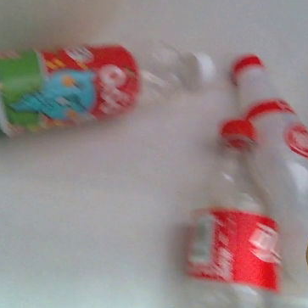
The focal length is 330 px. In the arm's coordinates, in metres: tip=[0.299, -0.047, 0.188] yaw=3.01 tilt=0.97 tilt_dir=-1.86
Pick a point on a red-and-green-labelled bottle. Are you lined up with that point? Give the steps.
Red-and-green-labelled bottle: at (62, 85)
Where the gripper would land, going straight down: (90, 279)
Gap right in the picture ≈ -0.032 m
Gap up in the picture ≈ 0.122 m
Picture right, in the arm's axes = (cos(yaw), sin(yaw)) = (cos(3.01), sin(3.01)) = (-0.991, 0.131)
Picture up, in the arm's axes = (-sin(yaw), cos(yaw)) = (-0.131, -0.991)
Move = gap right * picture right + gap up * picture up = -0.032 * (-0.991, 0.131) + 0.122 * (-0.131, -0.991) = (0.016, -0.125) m
Target = tip + move = (0.299, -0.047) + (0.016, -0.125) = (0.315, -0.172) m
Length of the move = sqrt(0.016^2 + (-0.125)^2) = 0.126 m
Lined up (within 0.02 m)? 0.126 >= 0.02, so no
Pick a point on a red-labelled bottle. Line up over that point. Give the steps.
Red-labelled bottle: at (236, 243)
Where the gripper would land, going straight down: (90, 279)
Gap right in the picture ≈ 0.090 m
Gap up in the picture ≈ 0.019 m
Picture right, in the arm's axes = (cos(yaw), sin(yaw)) = (cos(3.01), sin(3.01)) = (-0.991, 0.131)
Picture up, in the arm's axes = (-sin(yaw), cos(yaw)) = (-0.131, -0.991)
Move = gap right * picture right + gap up * picture up = 0.090 * (-0.991, 0.131) + 0.019 * (-0.131, -0.991) = (-0.092, -0.007) m
Target = tip + move = (0.299, -0.047) + (-0.092, -0.007) = (0.207, -0.054) m
Length of the move = sqrt((-0.092)^2 + (-0.007)^2) = 0.092 m
Lined up to begin with (within 0.02 m)? 0.092 >= 0.02, so no
